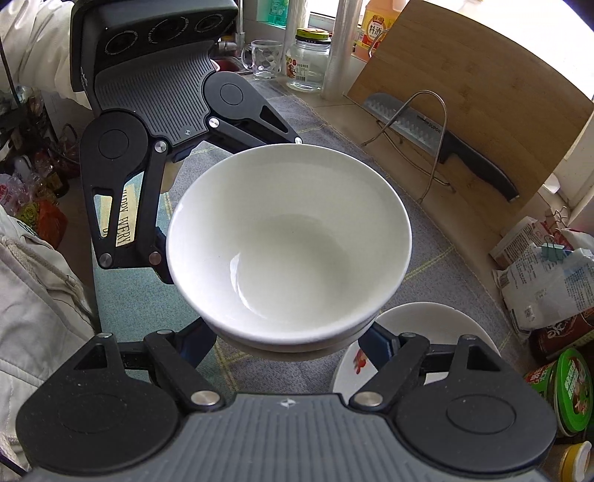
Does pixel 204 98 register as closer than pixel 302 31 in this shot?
Yes

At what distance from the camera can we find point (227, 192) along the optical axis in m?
0.130

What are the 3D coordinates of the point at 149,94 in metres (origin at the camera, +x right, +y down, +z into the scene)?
(-0.077, -0.089, 0.121)

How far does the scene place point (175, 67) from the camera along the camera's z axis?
0.413ft

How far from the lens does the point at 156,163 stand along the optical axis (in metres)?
0.128

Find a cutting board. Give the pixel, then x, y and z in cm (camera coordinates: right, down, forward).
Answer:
[483, 111], at (26.2, -18.9, 26.1)

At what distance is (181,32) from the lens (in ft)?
0.330

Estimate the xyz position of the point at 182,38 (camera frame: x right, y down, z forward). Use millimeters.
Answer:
(-57, -116, 107)

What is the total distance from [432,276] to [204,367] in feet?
0.859

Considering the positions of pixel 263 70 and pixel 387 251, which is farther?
pixel 263 70

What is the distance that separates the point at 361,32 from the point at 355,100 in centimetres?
21.1

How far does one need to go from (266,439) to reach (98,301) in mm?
263

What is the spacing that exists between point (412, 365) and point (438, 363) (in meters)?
0.020

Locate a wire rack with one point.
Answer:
[427,130]

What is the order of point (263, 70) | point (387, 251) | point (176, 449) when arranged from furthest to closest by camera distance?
point (263, 70)
point (387, 251)
point (176, 449)

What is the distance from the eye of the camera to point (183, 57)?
0.409 ft

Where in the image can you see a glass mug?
(264,59)

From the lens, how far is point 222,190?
0.419 feet

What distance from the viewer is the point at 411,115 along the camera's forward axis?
339mm

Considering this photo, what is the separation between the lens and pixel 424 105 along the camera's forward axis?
323 millimetres
